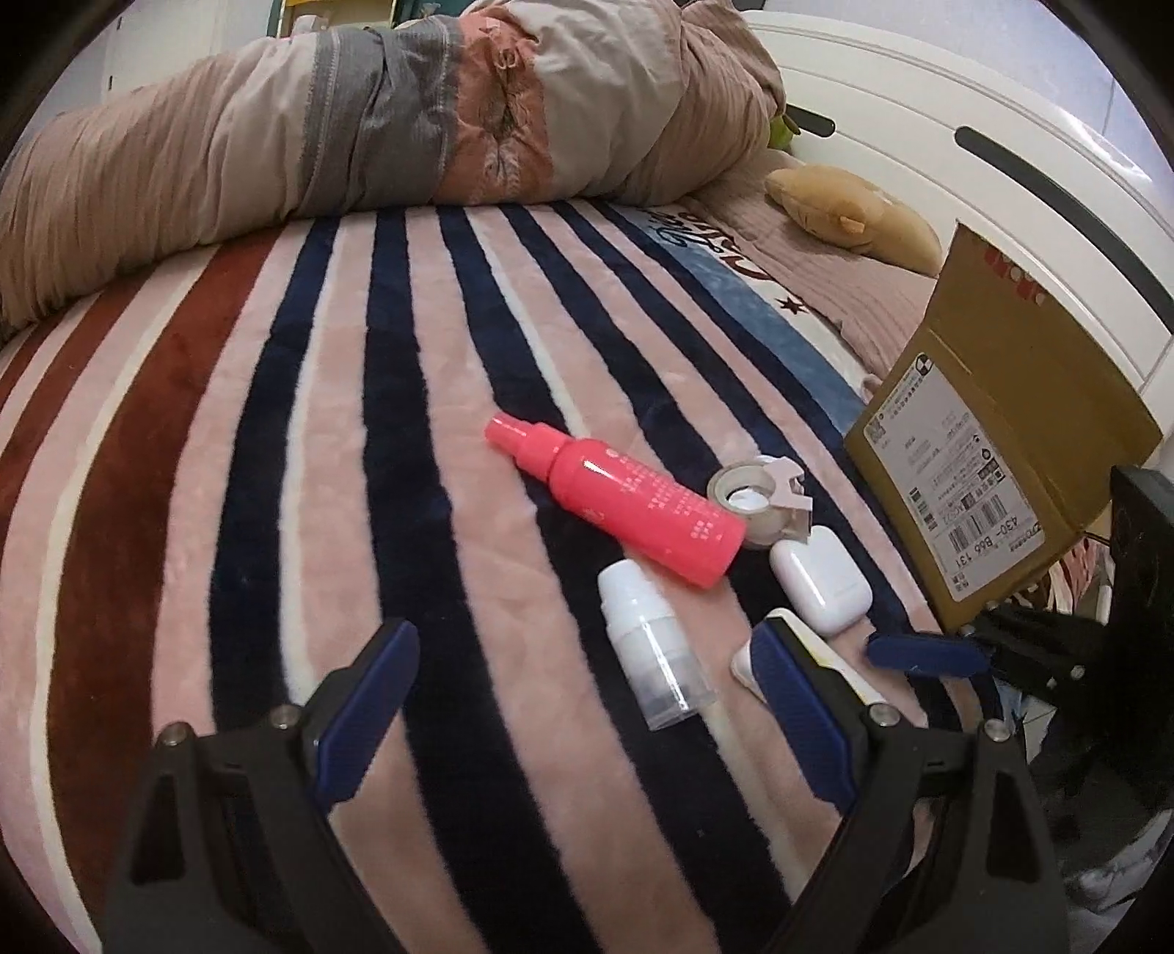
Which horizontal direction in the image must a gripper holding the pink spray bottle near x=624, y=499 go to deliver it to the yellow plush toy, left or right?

right

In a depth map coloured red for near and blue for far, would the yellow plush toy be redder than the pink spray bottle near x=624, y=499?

no

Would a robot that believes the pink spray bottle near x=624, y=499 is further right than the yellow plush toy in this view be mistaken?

yes

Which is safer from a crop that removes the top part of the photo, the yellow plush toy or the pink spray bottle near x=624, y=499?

the pink spray bottle

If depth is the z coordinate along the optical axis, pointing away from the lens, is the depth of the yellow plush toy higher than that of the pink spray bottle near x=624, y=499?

yes

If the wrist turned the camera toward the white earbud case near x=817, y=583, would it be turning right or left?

right

